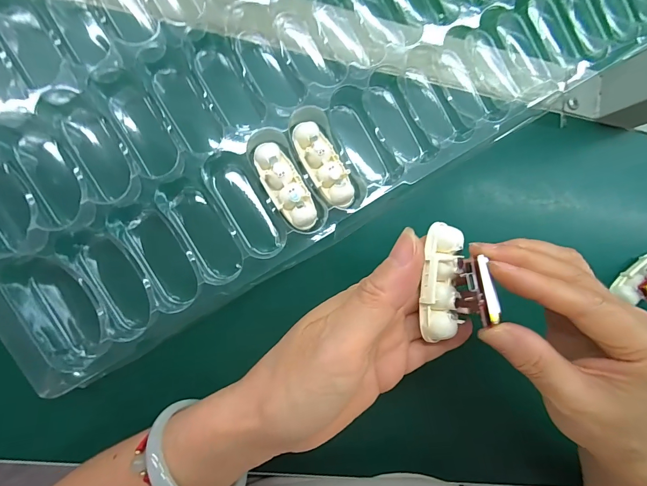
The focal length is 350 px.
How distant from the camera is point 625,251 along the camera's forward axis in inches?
11.48

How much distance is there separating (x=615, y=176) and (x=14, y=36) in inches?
18.21

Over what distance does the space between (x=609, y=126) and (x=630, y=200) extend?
0.065 meters

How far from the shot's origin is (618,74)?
0.273m

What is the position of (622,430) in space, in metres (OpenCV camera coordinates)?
(0.144, 0.090, 0.166)

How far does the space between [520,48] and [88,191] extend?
0.338 metres

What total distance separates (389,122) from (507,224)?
125mm

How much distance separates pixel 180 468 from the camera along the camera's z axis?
162 mm

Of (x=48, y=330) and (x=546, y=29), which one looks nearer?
(x=48, y=330)

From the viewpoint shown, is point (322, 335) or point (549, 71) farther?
point (549, 71)

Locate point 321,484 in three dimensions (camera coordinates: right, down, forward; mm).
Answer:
(-2, 157, 225)

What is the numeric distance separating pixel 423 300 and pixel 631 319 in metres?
0.090

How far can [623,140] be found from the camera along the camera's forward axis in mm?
294

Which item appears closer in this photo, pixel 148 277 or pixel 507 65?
pixel 148 277

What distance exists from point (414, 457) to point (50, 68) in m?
0.403

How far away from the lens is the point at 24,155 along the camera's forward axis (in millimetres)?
222

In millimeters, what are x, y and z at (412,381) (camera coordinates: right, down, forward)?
(76, 118, 294)

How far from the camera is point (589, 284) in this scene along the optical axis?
0.551 feet

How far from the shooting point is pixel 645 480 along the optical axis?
183 mm

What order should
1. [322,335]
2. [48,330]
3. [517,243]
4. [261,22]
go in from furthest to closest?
[261,22], [48,330], [517,243], [322,335]

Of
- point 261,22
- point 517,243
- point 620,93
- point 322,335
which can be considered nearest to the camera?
point 322,335

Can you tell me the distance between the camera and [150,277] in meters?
0.225

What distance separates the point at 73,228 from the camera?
21.9cm
